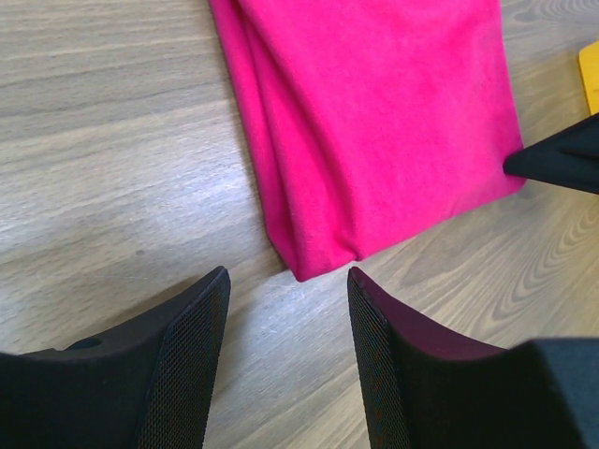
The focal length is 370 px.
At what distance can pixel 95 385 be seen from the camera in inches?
2.12

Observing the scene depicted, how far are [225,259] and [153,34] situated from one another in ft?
0.34

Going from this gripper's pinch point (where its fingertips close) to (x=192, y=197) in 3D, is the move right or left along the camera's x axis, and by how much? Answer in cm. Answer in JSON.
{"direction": "left", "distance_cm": 4.1}

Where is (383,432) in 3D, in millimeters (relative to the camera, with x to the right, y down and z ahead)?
(18, 46, 83)

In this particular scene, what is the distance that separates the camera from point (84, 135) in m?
0.14

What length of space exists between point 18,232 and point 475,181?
0.24 meters

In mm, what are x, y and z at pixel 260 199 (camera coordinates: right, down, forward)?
(-20, -14, 176)

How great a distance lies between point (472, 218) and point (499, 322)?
0.267 feet

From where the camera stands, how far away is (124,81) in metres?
0.15

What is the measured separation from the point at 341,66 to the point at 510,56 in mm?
223

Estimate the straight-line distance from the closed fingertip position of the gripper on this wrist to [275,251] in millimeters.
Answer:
31

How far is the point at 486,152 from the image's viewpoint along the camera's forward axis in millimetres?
249

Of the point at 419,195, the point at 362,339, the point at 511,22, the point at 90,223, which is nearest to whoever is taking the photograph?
the point at 362,339

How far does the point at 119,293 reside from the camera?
14.0 cm

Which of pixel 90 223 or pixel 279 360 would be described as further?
pixel 279 360

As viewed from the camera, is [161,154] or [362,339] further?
[161,154]

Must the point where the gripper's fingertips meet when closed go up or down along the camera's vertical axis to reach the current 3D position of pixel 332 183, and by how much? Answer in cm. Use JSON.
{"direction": "up", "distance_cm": 4.0}

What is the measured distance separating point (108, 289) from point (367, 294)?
3.84 inches

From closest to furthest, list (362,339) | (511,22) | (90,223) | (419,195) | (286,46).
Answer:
(362,339) → (90,223) → (286,46) → (419,195) → (511,22)

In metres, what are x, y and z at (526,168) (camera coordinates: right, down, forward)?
(0.162, -0.043, 0.262)

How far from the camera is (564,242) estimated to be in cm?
34.1

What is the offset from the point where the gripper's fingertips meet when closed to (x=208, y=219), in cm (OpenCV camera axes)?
(-3.5, -2.3, 1.3)

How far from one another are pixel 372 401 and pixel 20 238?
0.13 m

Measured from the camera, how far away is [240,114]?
0.17 metres

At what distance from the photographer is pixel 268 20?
0.16 meters

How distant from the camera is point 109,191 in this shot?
0.14 m

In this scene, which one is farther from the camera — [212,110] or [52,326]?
[212,110]
